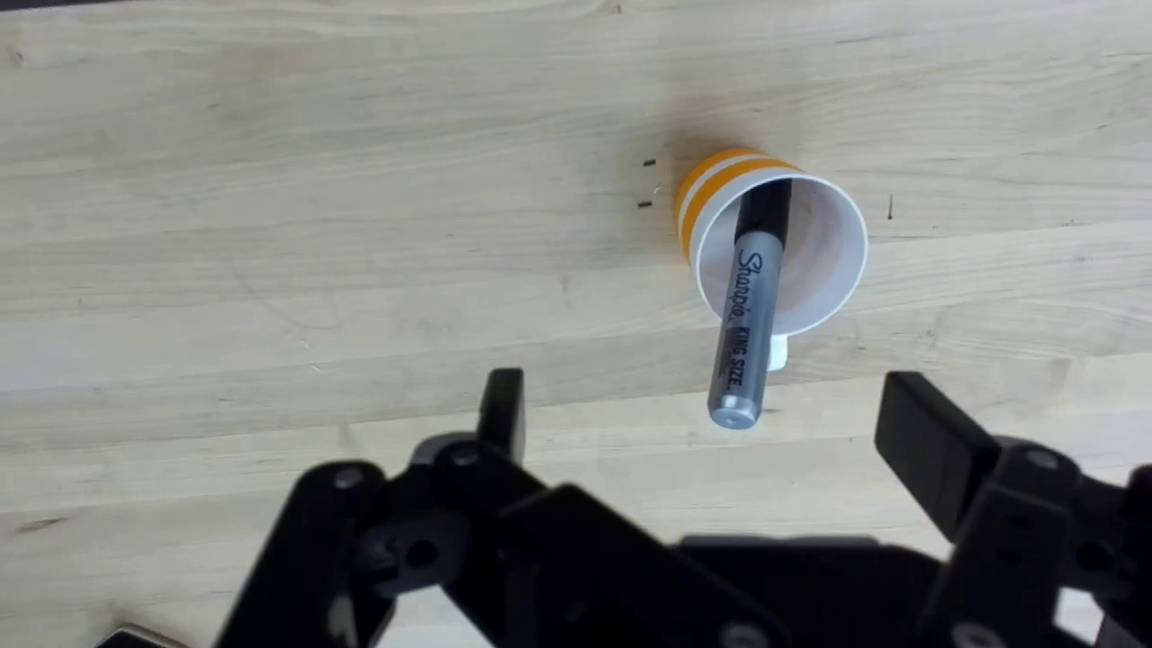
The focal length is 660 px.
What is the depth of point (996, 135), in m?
0.34
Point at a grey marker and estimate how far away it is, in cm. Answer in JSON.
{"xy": [761, 221], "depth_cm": 29.4}
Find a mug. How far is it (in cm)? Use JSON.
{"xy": [825, 250], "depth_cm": 30.6}
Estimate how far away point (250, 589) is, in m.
0.08
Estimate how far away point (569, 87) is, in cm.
32.5
